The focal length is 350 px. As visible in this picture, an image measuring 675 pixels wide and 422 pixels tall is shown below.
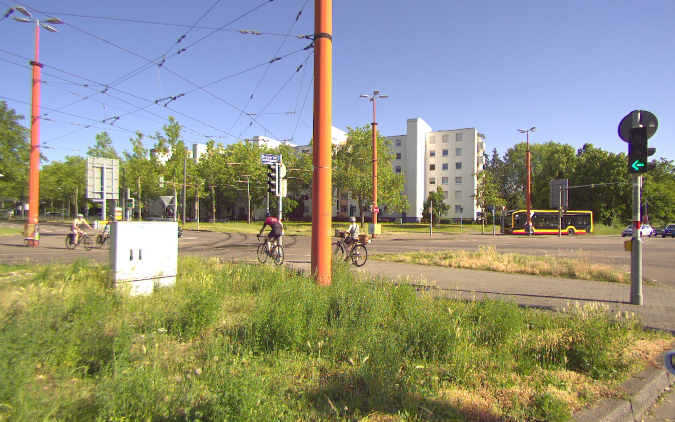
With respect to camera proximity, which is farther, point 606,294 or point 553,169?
point 553,169

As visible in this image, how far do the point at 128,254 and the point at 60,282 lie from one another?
1.44 meters

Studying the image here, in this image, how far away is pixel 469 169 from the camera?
228ft

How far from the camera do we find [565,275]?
9.46 meters

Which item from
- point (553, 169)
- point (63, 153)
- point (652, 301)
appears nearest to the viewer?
point (652, 301)

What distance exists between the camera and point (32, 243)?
783 inches

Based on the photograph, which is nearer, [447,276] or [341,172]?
[447,276]

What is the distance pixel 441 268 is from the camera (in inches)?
411

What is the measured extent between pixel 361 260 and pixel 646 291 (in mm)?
7180

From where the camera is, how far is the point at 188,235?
30.0m

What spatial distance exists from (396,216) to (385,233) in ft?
111

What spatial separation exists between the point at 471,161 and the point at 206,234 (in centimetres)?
5503

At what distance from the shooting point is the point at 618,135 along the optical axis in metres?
6.82

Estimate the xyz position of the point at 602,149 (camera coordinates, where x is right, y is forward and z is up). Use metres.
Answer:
(43.90, 57.87, 9.80)

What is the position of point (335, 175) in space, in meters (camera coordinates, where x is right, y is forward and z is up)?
(-0.24, 54.36, 5.22)

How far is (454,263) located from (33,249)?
19.8m

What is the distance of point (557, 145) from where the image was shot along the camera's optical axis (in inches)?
2969

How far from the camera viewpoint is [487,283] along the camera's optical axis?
323 inches

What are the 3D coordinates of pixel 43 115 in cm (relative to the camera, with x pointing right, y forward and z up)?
(-1704, 2058, 530)

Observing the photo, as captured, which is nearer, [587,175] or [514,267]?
[514,267]

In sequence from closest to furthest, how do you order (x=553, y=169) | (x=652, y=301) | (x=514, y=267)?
(x=652, y=301) → (x=514, y=267) → (x=553, y=169)

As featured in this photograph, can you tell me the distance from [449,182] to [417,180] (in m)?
6.78

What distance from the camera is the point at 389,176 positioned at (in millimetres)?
54501
